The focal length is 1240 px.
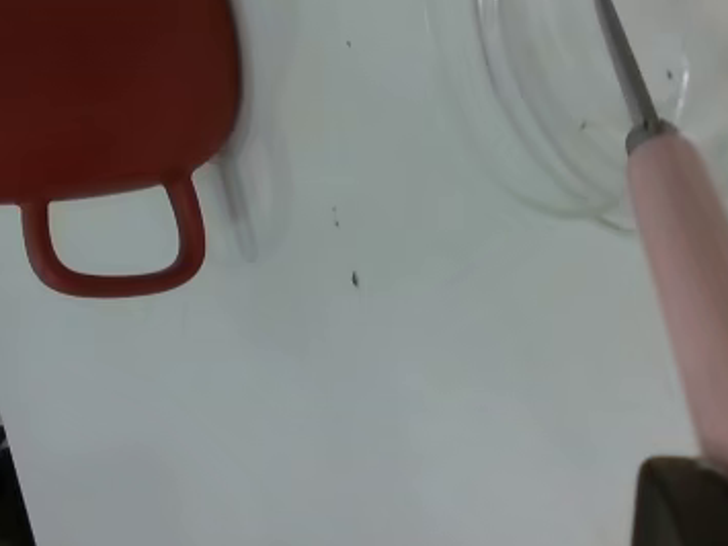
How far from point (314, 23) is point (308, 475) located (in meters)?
0.16

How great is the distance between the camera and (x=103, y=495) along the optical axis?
708 millimetres

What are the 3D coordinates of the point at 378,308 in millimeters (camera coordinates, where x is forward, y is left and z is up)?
(343, -4, -10)

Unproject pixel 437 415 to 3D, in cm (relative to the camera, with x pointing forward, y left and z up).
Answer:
(32.8, -1.9, -3.7)

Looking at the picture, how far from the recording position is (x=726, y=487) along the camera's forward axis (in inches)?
4.65

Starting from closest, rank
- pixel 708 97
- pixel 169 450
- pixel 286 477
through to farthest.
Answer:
pixel 708 97
pixel 286 477
pixel 169 450

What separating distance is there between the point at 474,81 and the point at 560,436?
0.08 meters

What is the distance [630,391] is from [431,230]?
72 mm

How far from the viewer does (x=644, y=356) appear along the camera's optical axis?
248 mm

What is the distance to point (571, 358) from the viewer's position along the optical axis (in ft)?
0.89

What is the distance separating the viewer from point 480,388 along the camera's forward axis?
306 millimetres

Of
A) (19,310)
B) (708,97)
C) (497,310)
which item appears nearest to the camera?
(708,97)

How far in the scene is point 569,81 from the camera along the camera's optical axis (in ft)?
0.81

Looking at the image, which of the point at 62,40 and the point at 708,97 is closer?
the point at 708,97

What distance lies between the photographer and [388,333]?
0.34 m

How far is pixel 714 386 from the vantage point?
0.425 feet

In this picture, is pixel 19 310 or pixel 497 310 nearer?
pixel 497 310

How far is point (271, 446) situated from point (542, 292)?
0.20 metres

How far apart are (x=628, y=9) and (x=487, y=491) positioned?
0.14m

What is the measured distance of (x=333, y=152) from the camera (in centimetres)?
34.4

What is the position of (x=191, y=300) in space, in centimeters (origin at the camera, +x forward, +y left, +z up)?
(48.6, 6.7, -1.1)

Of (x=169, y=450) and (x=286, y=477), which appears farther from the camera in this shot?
(x=169, y=450)

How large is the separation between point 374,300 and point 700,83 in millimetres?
145
